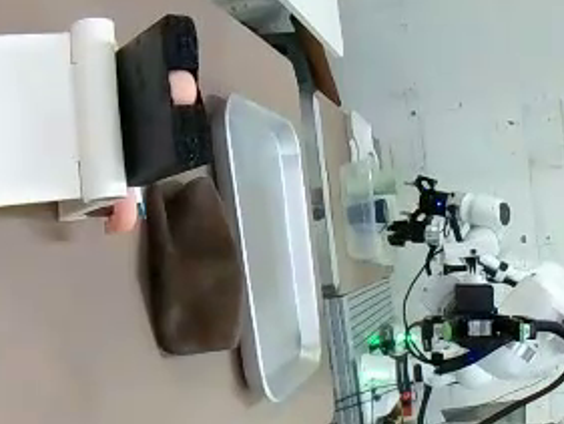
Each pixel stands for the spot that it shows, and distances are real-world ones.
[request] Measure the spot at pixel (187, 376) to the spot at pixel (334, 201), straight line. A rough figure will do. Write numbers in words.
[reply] One hundred sixty-two centimetres.
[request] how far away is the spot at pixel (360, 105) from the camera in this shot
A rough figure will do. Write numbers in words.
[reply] Three hundred ninety-nine centimetres.
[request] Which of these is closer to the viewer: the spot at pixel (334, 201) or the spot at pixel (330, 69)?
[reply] The spot at pixel (334, 201).
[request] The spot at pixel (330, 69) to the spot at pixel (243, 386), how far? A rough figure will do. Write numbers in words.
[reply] Three hundred seventeen centimetres.
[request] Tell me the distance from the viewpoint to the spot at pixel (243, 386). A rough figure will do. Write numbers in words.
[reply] Seventy-nine centimetres.
